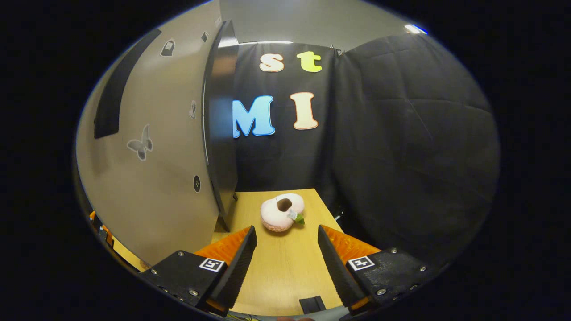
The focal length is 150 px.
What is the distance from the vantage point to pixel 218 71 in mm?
329

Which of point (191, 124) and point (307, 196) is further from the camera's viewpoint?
point (307, 196)

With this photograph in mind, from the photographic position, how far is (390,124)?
1.798ft

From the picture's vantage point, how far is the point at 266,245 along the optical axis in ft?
1.337

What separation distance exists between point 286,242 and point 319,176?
0.610 meters

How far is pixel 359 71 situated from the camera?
2.141 ft

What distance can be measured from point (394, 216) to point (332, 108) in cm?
86.3

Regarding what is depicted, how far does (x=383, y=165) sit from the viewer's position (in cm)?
60.2

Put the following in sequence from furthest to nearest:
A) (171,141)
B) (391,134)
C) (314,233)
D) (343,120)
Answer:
(343,120)
(391,134)
(314,233)
(171,141)

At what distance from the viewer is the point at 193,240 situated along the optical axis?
0.199 metres

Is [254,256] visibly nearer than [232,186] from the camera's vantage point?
Yes

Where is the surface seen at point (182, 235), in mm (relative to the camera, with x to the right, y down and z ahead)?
(-181, 143, 168)

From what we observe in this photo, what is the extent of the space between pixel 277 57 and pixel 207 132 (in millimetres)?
1020

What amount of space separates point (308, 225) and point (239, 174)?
22.85 inches

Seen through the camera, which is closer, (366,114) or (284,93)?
(366,114)

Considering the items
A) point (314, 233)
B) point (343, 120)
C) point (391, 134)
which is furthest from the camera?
point (343, 120)

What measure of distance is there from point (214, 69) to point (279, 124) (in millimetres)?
621

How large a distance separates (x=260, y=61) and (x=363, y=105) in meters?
0.835

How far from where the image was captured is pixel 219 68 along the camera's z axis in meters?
0.328

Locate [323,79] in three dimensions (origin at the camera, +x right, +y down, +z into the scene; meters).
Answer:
(0.283, -0.719, 0.869)

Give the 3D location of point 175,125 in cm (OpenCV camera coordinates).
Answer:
(-20.0, -8.0, 19.2)

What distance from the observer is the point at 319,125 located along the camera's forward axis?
0.903 metres

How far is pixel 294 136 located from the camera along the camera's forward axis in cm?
90.3
